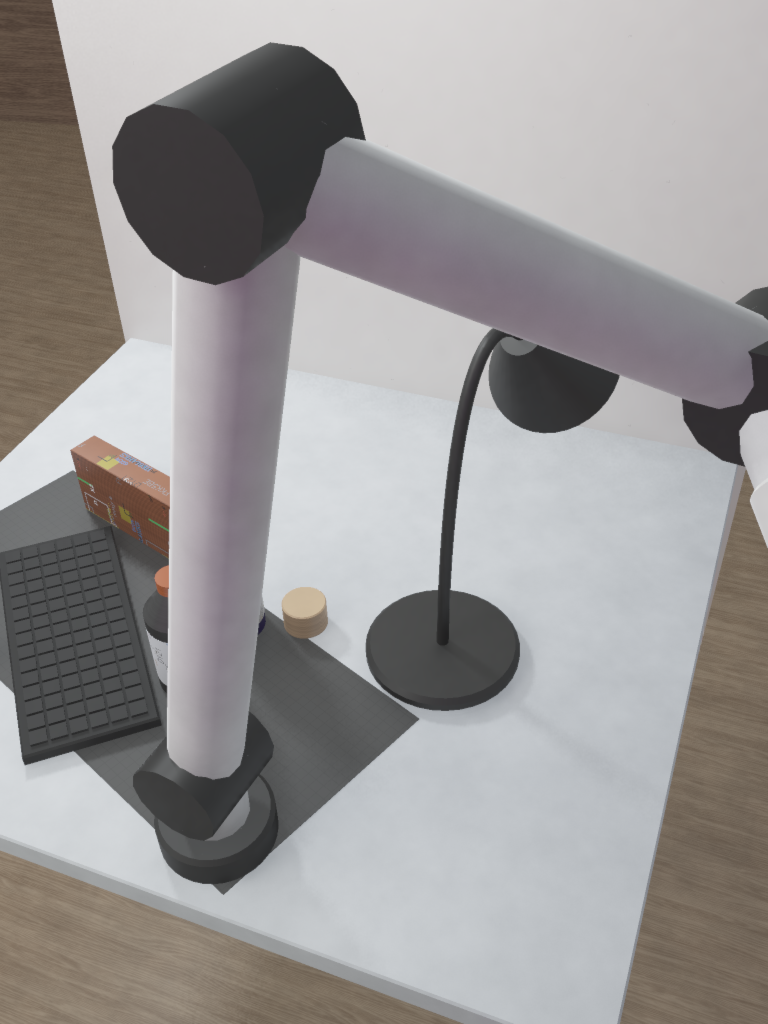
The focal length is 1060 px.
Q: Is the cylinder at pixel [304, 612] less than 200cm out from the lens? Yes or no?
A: Yes.
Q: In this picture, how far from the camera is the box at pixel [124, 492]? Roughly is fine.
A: Approx. 118cm.
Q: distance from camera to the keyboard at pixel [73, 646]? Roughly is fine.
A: Approx. 109cm.
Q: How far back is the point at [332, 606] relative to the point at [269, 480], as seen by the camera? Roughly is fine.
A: Approx. 53cm.
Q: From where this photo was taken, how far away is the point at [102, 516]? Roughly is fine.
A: Approx. 125cm.
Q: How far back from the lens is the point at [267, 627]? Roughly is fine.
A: Approx. 112cm.
